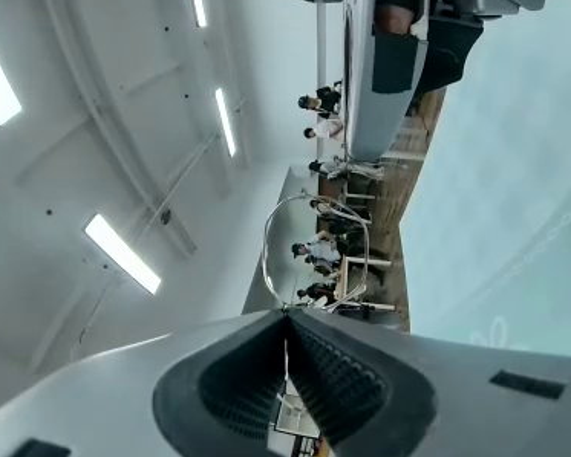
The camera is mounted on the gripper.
Can you tell how far the spot at column 233, row 272 is from the camera? Give it in cm. Answer in JSON.
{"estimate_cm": 399}

Can you tell how far the spot at column 219, row 187 is from the camera? Give it in cm. Answer in JSON.
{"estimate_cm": 484}

Can you tell how far the spot at column 83, row 191 is from the camera? Give it in cm. Answer in JSON.
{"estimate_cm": 210}

